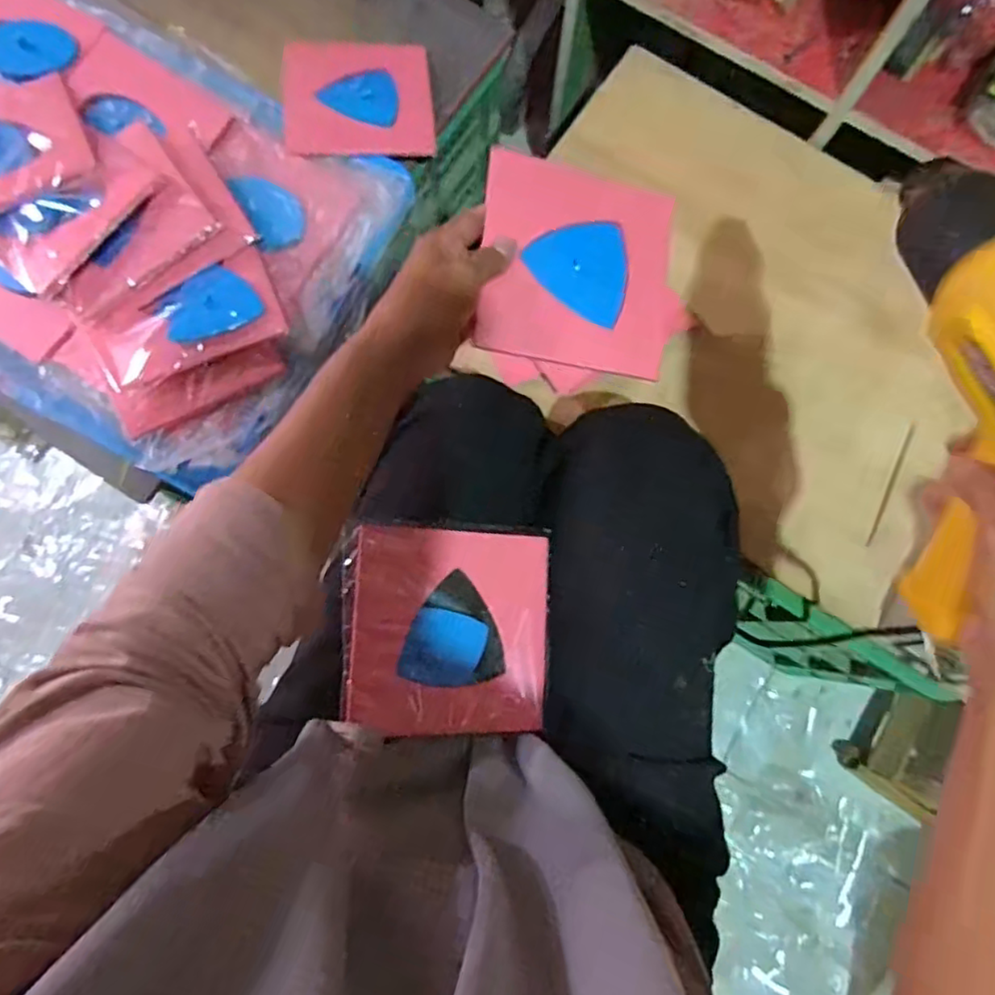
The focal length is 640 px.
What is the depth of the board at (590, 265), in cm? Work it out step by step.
Opposite edges: (574, 167), (574, 369)
True size ≈ 14.3 cm
Apparent size = 369 - 167 = 202 px
Depth = focal length × true size / apparent size = 640 × 14.3 / 202 = 45.3 cm
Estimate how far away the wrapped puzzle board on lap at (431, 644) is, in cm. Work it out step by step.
Opposite edges: (434, 526), (434, 737)
True size ≈ 14.8 cm
Apparent size = 737 - 526 = 211 px
Depth = focal length × true size / apparent size = 640 × 14.8 / 211 = 44.9 cm
